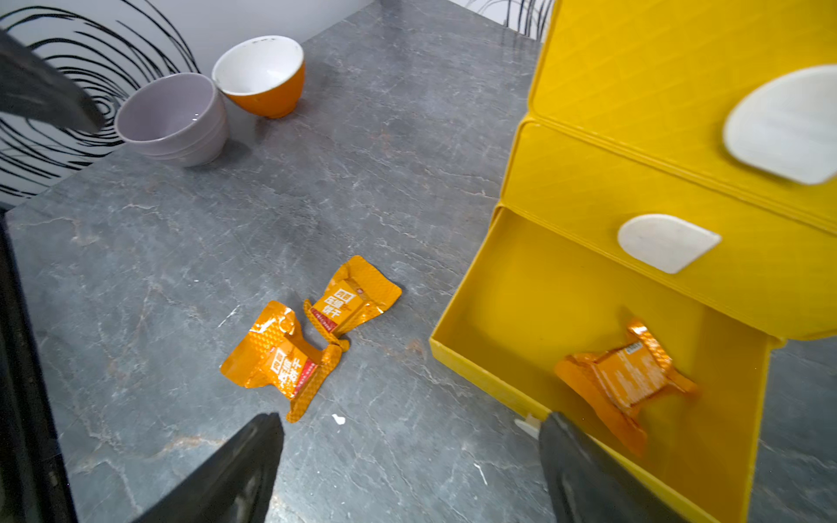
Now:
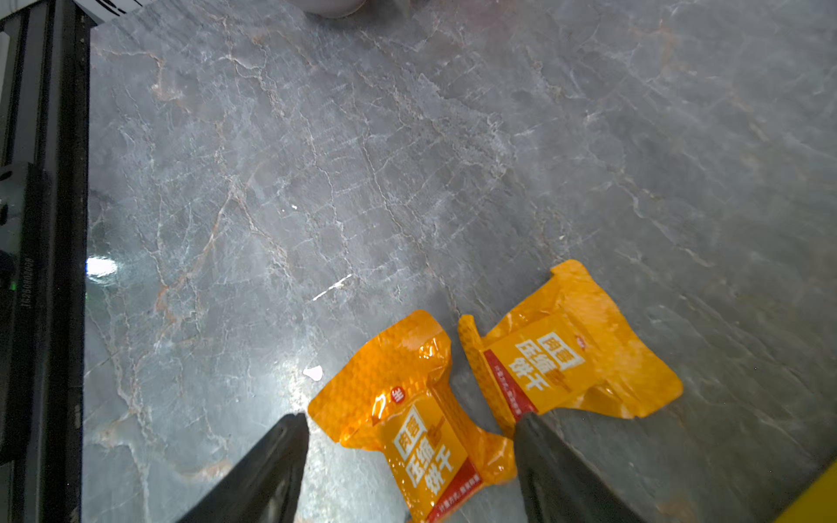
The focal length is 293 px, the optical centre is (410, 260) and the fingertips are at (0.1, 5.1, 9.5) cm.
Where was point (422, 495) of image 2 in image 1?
[289, 384]
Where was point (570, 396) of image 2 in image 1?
[351, 312]
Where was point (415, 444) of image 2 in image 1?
[282, 364]
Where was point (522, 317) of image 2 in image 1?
[330, 289]
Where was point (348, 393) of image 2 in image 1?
[244, 358]
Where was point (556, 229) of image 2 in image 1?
[346, 243]
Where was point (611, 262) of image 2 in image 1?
[373, 250]
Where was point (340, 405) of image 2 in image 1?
[241, 365]
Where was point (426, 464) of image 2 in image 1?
[288, 370]
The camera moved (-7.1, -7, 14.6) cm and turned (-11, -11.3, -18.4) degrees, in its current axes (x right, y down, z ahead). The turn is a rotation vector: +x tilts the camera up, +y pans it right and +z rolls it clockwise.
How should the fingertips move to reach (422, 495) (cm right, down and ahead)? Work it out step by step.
Match in image 1: (289, 384)
Lens distortion: small
With the camera's turn undone = (289, 384) rotated by (11, 11.3, 18.4) degrees = (335, 287)
Disparity in y = 287 − 495 = -208 px
Pixels from centre = 287 − 260 = 27 px
Depth = (focal length × move down − pixels from centre × move ahead) ÷ disparity = (293 × (-7) − 27 × 14.6) ÷ (-208) = (-2051 − 394.2) ÷ (-208) = -2445.2 ÷ (-208) = 11.8 cm
Right of the camera ≈ 0.5 cm
Down from the camera ≈ 8.9 cm
Offset = (right, down, depth) − fingertips = (0.5, 8.9, 11.8) − (0.1, 5.1, 9.5) = (0.4, 3.8, 2.3) cm
If I closed now, would that point be between the fingertips? no
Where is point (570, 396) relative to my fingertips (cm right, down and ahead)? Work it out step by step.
Match in image 1: (351, 312)
Lens distortion: small
With the camera's turn undone = (351, 312) rotated by (11, 11.3, 18.4) degrees = (405, 244)
Disparity in x = 405 − 570 = -165 px
Pixels from centre = 405 − 410 = -5 px
Depth = (focal length × move right − pixels from centre × move ahead) ÷ disparity = (293 × (-7.1) − (-5) × 14.6) ÷ (-165) = (-2080.3 − (-73)) ÷ (-165) = -2007.3 ÷ (-165) = 12.2 cm
Right of the camera ≈ 6.7 cm
Down from the camera ≈ 5.3 cm
Offset = (right, down, depth) − fingertips = (6.7, 5.3, 12.2) − (0.1, 5.1, 9.5) = (6.6, 0.2, 2.7) cm
If I closed now, would that point be between the fingertips? no
